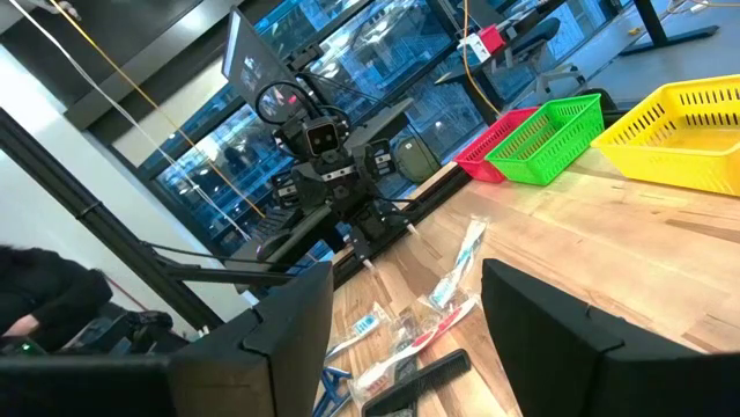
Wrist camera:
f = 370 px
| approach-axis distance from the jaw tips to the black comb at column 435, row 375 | 19.5 centimeters. |
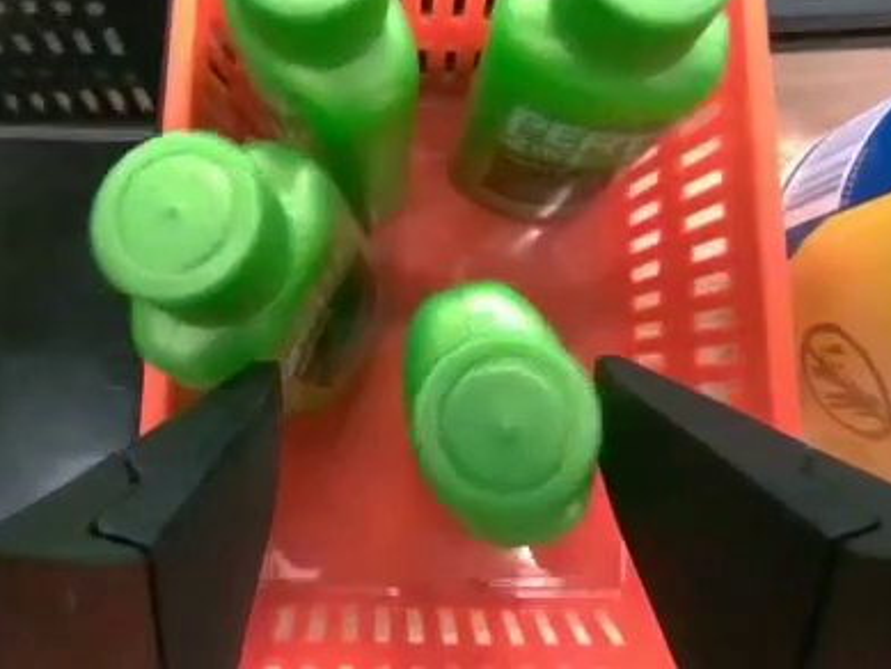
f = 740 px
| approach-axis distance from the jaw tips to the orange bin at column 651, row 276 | 6.1 centimeters. |
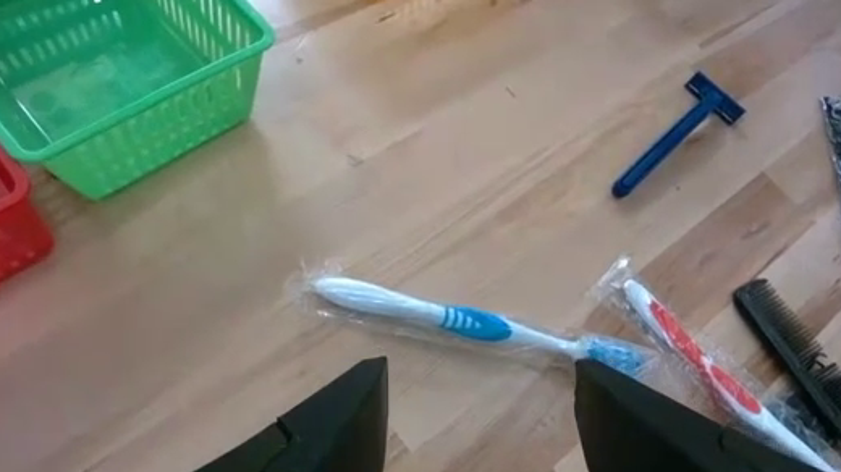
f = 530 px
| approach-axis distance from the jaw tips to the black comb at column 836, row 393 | 14.1 centimeters. |
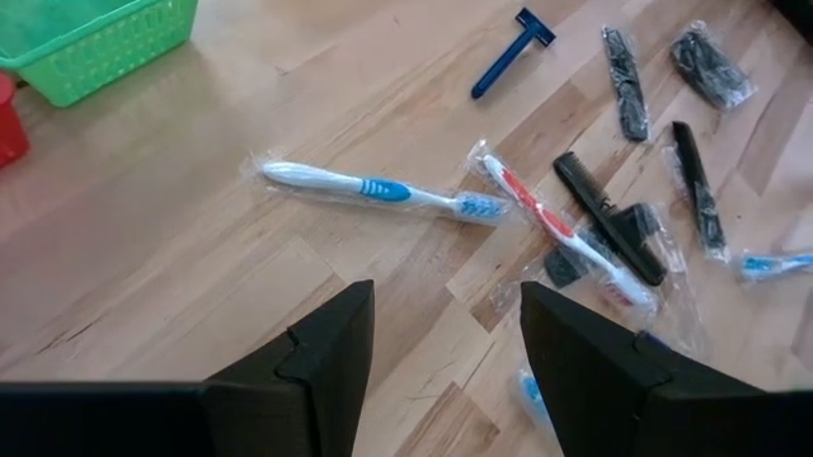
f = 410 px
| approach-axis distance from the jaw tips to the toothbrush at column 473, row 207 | 17.2 centimeters. |
